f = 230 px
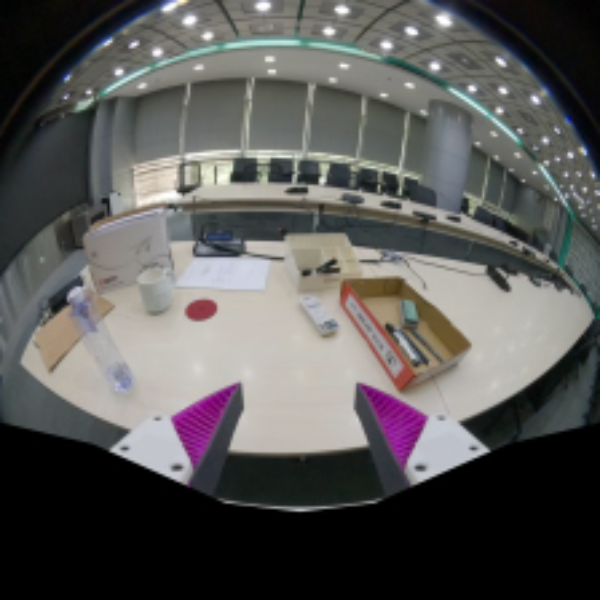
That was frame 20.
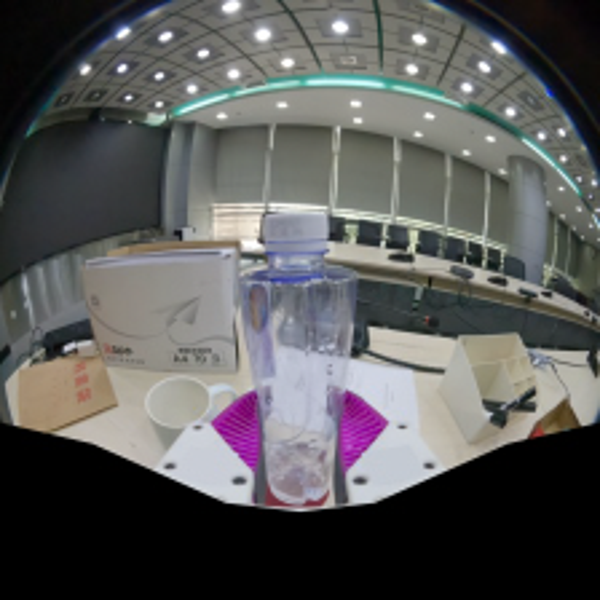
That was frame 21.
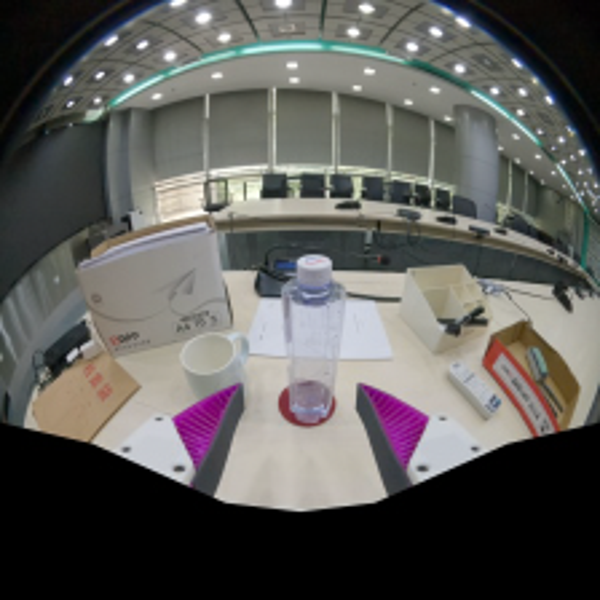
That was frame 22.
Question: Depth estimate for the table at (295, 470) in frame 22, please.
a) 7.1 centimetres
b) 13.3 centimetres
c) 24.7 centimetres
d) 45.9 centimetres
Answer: c

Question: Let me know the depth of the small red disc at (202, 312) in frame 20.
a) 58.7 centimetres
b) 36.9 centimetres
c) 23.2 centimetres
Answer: a

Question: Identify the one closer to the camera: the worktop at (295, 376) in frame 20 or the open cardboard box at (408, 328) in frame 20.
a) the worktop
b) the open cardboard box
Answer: a

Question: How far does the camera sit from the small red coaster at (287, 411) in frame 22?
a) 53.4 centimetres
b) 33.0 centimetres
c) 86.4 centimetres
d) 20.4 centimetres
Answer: b

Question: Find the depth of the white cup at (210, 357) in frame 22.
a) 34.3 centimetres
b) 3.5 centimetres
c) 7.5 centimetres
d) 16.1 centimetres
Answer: a

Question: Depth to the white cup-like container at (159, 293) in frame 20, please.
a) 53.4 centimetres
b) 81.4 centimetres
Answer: a

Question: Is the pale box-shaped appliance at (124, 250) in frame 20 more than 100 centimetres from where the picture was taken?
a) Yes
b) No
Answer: b

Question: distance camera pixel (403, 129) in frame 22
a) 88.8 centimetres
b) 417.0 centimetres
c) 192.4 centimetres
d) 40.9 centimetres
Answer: b

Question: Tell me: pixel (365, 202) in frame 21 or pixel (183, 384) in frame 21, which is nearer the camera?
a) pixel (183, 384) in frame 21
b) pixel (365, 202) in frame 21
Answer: a

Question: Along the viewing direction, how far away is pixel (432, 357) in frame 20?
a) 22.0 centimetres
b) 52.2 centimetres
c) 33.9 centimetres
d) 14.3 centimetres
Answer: b

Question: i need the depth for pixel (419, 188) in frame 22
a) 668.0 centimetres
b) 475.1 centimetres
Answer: b

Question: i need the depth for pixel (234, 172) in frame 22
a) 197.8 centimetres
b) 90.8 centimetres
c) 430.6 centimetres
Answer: c

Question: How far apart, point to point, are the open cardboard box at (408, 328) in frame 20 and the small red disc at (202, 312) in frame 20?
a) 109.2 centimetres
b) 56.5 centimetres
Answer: b

